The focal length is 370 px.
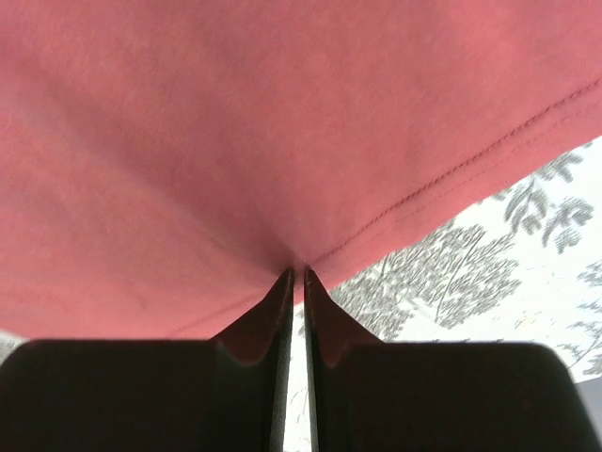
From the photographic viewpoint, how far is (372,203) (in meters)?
0.130

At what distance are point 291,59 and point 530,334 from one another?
198mm

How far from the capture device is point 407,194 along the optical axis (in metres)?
0.126

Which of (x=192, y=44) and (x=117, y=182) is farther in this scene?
(x=117, y=182)

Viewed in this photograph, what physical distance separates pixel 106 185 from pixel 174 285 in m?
0.053

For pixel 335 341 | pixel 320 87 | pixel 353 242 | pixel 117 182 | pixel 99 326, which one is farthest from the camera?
pixel 99 326

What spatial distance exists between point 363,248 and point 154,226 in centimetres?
8.0

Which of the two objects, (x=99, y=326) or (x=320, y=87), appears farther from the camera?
(x=99, y=326)

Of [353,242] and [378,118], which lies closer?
[378,118]

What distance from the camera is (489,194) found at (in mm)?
124

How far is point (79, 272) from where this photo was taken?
0.495ft

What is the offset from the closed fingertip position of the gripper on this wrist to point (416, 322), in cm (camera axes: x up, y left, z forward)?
(-2.8, -6.0, 3.8)

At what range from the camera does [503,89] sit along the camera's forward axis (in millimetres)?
100

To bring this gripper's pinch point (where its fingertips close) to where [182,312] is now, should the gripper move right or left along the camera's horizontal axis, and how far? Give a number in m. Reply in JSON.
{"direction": "left", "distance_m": 0.054}

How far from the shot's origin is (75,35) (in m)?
0.087

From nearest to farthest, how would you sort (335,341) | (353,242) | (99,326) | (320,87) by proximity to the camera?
1. (335,341)
2. (320,87)
3. (353,242)
4. (99,326)

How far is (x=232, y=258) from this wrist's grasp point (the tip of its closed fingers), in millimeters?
27

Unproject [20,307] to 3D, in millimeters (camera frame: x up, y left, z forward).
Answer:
(-33, 122, 159)

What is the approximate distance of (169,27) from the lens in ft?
0.287

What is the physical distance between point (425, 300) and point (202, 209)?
110mm

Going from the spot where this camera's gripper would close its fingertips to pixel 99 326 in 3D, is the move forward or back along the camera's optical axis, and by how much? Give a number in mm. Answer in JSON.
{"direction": "forward", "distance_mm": 23}

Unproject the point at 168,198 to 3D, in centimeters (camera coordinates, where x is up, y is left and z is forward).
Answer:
(1.1, 4.6, 12.9)

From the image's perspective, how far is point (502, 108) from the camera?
0.342 feet

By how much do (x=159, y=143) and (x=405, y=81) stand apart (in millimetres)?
73

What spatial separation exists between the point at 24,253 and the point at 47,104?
7.2 cm

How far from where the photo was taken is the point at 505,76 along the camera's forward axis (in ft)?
0.320

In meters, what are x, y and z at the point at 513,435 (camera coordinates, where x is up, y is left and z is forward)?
(-0.016, -0.017, 0.029)
